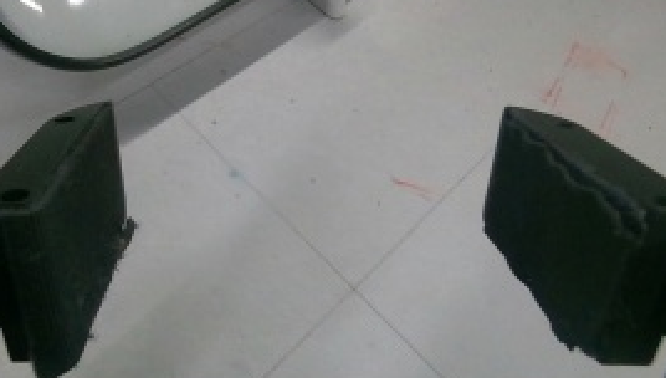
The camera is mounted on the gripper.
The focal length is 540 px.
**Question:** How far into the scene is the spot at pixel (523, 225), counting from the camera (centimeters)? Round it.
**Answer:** 10 cm

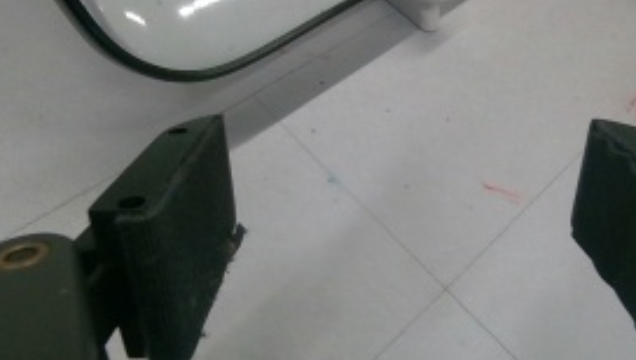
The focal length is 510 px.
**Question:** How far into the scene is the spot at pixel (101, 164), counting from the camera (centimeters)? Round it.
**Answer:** 16 cm

